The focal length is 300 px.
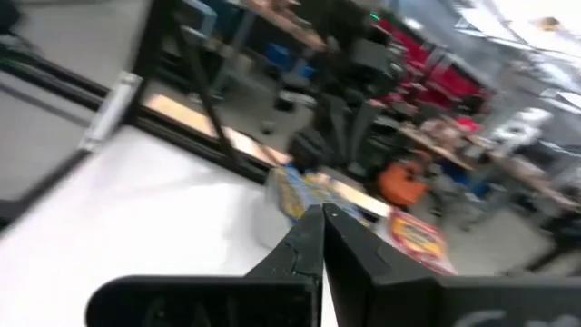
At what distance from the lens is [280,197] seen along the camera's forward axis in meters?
0.514

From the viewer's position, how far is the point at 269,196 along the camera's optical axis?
54.2cm

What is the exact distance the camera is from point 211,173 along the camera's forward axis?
1.929 ft

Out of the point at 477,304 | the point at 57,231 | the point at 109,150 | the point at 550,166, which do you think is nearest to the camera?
the point at 477,304

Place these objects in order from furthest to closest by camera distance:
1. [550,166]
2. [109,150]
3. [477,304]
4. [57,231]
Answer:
[550,166]
[109,150]
[57,231]
[477,304]

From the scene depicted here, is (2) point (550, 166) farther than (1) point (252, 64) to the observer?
Yes

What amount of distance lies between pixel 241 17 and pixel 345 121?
7.710ft

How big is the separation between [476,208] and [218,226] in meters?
3.937

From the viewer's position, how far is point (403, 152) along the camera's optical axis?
310.2cm

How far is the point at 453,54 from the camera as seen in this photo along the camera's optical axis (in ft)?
14.351

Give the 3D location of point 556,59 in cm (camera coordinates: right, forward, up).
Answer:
(365.9, 400.7, 145.7)

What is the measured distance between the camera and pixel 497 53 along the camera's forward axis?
425.8 centimetres

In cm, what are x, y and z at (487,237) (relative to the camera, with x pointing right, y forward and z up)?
(255.6, 380.2, -94.7)

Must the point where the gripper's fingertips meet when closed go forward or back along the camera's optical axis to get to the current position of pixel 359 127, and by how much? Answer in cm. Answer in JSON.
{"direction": "forward", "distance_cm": 25.9}

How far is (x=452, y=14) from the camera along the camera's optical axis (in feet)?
13.773

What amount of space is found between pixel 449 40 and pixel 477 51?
0.445 metres

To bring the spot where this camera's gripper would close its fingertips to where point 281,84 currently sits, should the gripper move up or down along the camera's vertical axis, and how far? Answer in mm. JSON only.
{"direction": "up", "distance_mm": 118}

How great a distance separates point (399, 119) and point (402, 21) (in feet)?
14.668

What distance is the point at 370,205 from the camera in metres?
0.842

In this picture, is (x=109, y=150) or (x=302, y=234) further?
(x=109, y=150)

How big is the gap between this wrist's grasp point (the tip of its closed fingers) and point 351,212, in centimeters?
45.4

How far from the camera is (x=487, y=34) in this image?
4188 millimetres

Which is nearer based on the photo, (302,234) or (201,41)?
(302,234)

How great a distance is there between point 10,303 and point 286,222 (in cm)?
34.7

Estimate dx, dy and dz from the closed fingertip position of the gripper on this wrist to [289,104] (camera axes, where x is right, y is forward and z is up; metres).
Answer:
(-0.014, 0.277, 0.098)

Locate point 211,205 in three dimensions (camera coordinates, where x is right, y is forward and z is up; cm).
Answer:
(-14.3, 51.9, -7.2)

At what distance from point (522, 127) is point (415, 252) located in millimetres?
3144
